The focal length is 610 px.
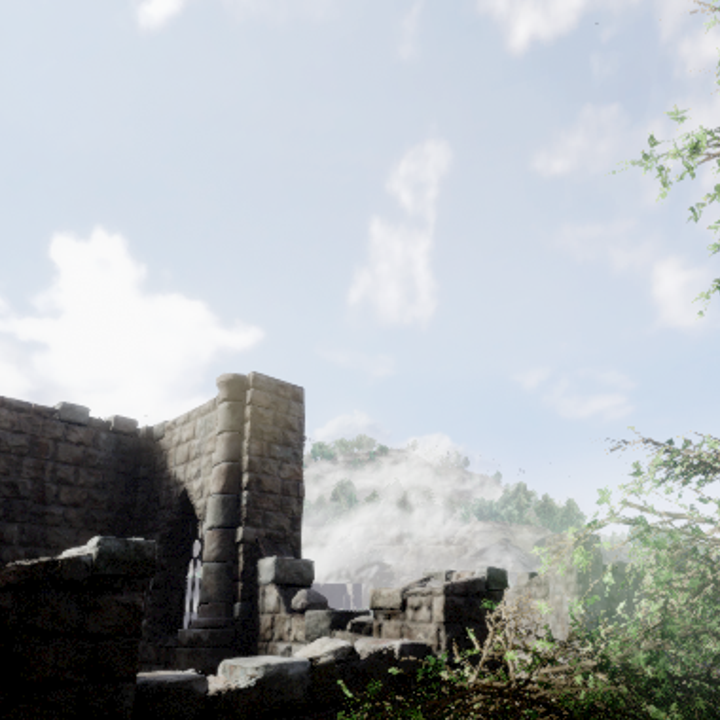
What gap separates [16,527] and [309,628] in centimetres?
755

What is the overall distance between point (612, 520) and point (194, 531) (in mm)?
11602

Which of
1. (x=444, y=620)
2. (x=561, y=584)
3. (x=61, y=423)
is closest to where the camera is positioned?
(x=444, y=620)

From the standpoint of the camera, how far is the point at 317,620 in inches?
355

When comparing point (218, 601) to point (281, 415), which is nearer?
point (218, 601)

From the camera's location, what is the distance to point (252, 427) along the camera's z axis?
11.7m

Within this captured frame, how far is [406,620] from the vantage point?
738 centimetres

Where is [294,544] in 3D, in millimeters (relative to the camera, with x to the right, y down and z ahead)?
(-1250, 3566, 11452)

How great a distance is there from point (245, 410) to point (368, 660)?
20.9ft

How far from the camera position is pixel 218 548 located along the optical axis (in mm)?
10842

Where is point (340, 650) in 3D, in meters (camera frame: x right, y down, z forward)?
(-0.22, 3.19, 6.31)

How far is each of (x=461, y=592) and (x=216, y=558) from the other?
524 centimetres

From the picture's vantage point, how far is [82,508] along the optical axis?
13967 millimetres

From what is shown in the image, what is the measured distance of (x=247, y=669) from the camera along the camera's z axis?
18.9ft

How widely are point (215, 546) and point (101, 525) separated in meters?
4.67

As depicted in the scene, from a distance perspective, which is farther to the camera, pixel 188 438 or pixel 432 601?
pixel 188 438

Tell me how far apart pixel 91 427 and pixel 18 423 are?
152cm

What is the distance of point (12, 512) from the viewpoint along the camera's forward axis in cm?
1305

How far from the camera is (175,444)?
47.0ft

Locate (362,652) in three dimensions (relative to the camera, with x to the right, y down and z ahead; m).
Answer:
(0.04, 3.63, 7.13)

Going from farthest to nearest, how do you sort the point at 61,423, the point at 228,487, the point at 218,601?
the point at 61,423
the point at 228,487
the point at 218,601

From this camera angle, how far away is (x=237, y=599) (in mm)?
10412
